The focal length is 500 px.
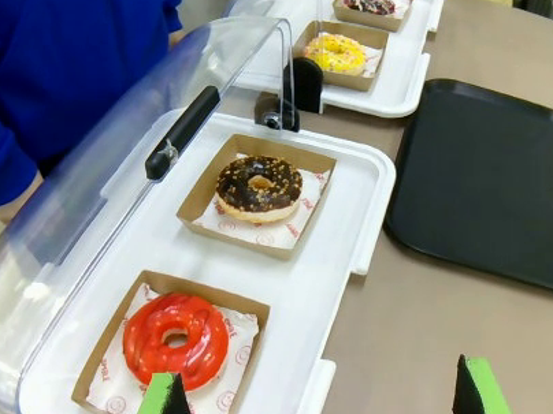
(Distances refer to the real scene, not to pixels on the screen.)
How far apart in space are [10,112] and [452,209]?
22.24 inches

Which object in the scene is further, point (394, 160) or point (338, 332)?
point (394, 160)

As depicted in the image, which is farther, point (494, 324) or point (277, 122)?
point (277, 122)

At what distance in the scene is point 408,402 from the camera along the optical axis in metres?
0.40

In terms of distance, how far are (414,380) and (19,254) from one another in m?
0.35

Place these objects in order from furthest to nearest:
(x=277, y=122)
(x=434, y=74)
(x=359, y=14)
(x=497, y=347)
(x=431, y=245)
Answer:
(x=359, y=14) > (x=434, y=74) > (x=277, y=122) > (x=431, y=245) > (x=497, y=347)

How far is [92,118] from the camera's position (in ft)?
2.13

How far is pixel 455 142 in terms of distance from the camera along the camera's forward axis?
2.067 ft

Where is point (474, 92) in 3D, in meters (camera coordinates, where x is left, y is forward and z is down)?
(-0.300, 0.702, -0.177)

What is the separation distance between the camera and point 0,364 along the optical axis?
29.2cm

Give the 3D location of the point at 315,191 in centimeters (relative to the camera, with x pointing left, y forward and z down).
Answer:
(-4.3, 54.8, -1.7)

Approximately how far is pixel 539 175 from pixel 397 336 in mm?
324

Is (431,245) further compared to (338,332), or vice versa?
(431,245)

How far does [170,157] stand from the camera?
1.022ft

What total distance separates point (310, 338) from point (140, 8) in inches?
19.23

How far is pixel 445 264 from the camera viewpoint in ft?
1.63

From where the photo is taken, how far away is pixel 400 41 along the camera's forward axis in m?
0.80

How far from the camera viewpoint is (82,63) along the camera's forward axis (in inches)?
23.39

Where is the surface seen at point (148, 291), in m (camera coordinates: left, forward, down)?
(0.120, 0.450, 0.079)

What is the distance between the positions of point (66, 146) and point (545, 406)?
0.67 meters

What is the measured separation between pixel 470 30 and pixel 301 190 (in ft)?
1.84

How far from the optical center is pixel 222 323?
1.366ft

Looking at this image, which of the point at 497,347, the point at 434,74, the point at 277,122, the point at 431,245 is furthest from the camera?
the point at 434,74
